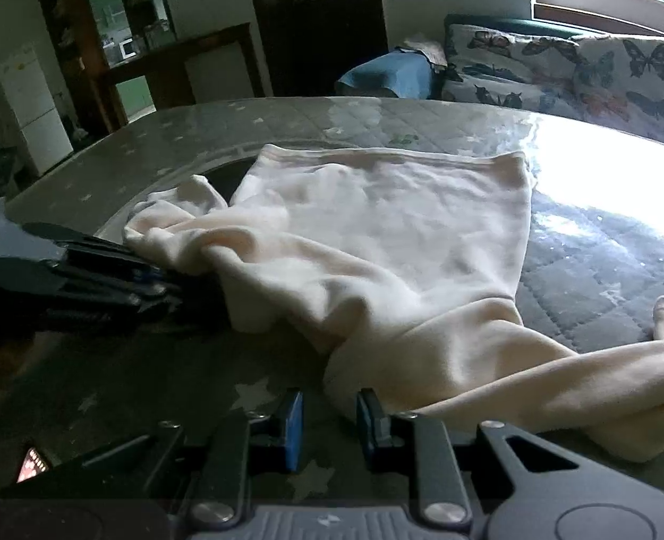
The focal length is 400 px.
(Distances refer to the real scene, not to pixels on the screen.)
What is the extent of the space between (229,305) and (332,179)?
0.192 m

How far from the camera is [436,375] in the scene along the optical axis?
14.8 cm

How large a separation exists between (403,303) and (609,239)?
0.195 metres

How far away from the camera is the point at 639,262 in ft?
0.740

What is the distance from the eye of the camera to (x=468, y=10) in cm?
158.3

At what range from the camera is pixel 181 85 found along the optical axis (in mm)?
2827

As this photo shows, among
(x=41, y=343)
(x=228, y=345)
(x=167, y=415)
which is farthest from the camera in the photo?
(x=41, y=343)

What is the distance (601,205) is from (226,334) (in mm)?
321

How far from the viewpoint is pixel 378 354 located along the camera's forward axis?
0.164 metres

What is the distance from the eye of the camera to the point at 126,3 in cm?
258.5

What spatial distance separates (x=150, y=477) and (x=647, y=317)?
26.8 centimetres

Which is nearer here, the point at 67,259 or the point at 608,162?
the point at 67,259

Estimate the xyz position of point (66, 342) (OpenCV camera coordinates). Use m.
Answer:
(-0.211, 0.053, 0.258)

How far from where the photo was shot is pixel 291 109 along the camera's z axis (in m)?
0.600

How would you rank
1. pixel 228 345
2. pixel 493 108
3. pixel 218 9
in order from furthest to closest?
pixel 218 9
pixel 493 108
pixel 228 345

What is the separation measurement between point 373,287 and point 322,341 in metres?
0.037

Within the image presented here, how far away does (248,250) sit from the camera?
0.739ft

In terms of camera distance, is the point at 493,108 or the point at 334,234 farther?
the point at 493,108

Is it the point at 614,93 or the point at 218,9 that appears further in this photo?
the point at 218,9

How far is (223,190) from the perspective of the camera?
0.406 meters

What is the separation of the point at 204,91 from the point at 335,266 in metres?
3.112

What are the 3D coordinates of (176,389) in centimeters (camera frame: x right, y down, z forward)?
(-9.0, 6.8, 20.8)

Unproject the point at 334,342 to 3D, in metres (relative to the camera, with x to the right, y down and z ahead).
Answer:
(0.001, 0.035, 0.191)
